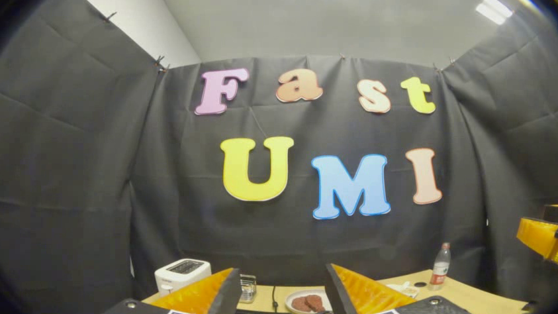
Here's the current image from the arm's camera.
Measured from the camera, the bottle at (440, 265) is 51 cm away.
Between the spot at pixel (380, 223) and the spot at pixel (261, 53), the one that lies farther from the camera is the spot at pixel (261, 53).
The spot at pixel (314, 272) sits 84 cm from the camera.
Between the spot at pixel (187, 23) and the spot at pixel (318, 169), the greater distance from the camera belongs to the spot at pixel (187, 23).
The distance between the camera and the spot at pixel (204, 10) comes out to 195 cm.
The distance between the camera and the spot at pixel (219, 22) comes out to 216 cm.
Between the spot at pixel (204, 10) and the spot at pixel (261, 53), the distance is 112 cm.
